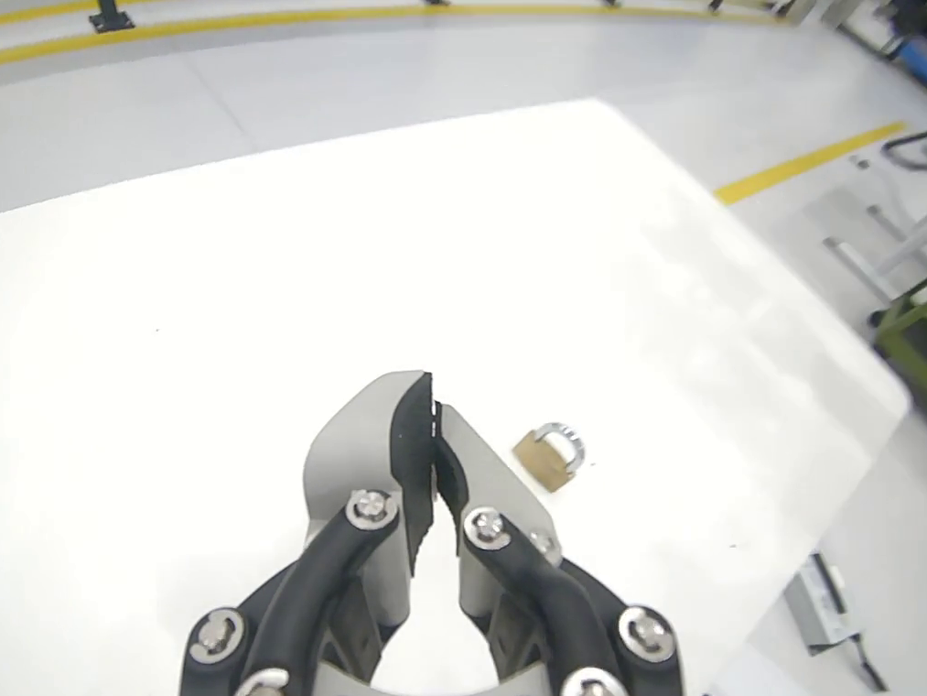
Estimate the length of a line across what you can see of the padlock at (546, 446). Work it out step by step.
Actual span ≈ 4.3 cm
Endpoints: (530, 430), (575, 475)
Span in the image = √((575 - 530)² + (475 - 430)²) = 64 px
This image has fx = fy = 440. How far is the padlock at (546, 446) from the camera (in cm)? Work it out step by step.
Depth = focal length · actual span / span in the image = 440 · 4.3 / 64 = 29.6 cm
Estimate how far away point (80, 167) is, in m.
1.12
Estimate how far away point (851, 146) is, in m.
2.60
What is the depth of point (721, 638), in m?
0.31
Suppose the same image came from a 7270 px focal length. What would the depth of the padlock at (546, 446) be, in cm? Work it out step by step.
Depth = focal length · actual span / span in the image = 7270 · 4.3 / 64 = 488.5 cm
